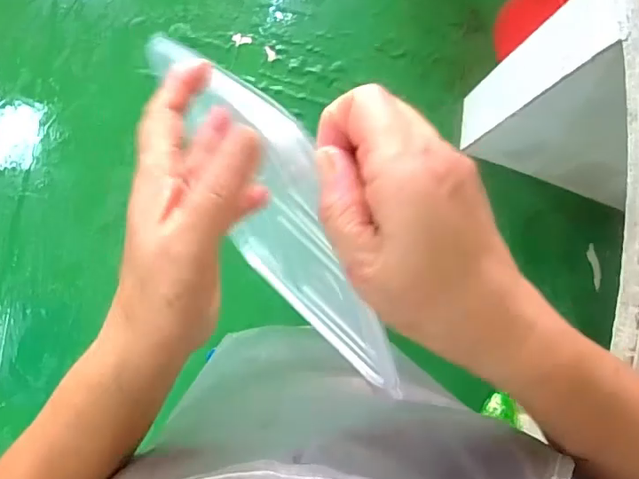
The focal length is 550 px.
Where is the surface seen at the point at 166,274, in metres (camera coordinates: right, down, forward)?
(-0.059, 0.013, 0.206)

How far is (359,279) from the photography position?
0.21 metres

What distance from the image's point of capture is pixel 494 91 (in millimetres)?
1251

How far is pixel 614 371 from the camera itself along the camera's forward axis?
229mm

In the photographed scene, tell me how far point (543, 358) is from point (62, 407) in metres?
0.22

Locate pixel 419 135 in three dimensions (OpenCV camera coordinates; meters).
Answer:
(0.039, -0.040, 0.205)

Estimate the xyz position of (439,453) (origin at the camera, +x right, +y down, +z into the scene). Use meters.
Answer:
(0.055, 0.092, 0.221)

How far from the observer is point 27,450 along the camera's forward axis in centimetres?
23.0

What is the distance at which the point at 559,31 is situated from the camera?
94.1cm

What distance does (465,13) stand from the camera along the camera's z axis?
1703 millimetres

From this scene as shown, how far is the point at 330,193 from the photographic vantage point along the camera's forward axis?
210mm

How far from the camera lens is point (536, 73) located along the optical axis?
1039 mm

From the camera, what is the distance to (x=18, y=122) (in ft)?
4.27
